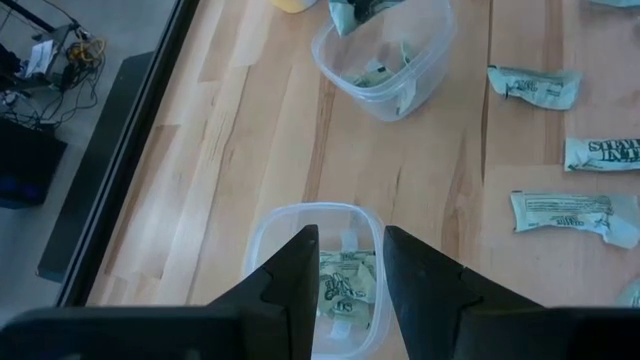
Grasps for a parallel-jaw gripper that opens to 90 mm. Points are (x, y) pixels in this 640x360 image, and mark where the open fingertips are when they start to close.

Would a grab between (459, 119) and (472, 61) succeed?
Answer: No

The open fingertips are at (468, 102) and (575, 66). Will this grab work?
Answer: No

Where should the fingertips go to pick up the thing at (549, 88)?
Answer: [[499, 126], [539, 45]]

